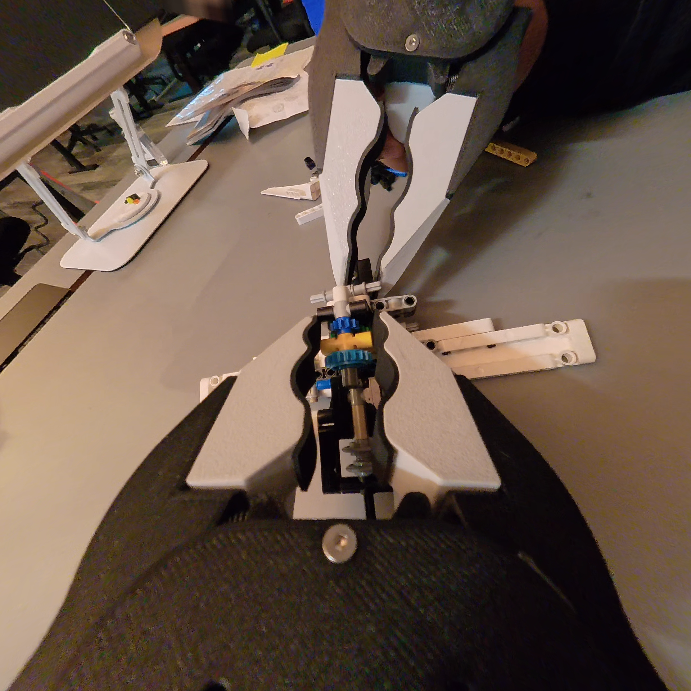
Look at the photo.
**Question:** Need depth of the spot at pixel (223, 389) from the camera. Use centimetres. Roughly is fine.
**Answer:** 9

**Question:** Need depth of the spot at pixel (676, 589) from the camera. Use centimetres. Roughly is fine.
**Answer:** 11

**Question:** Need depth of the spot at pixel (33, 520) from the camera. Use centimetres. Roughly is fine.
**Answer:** 21

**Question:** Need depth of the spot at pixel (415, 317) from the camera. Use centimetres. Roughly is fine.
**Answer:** 20

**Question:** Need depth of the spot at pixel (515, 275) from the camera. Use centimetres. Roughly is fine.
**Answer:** 19

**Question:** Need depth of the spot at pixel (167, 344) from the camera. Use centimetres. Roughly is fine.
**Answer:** 26

